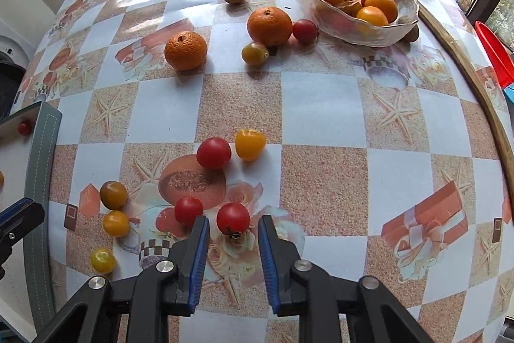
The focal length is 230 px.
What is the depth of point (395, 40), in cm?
13.6
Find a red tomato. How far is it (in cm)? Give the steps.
Pixel: (214, 152)
Opposite edges: (196, 153), (231, 153)
Apparent span = 231 - 196 = 35 px
Physical span ≈ 2.3 cm
Distance = focal length * physical span / apparent span = 230 * 2.3 / 35 = 15.1 cm
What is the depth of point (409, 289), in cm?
11.8
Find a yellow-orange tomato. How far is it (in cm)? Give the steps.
Pixel: (251, 142)
Opposite edges: (250, 129), (250, 161)
Apparent span = 161 - 129 = 32 px
Physical span ≈ 2.1 cm
Distance = focal length * physical span / apparent span = 230 * 2.1 / 32 = 15.1 cm
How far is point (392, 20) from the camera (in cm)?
14.8
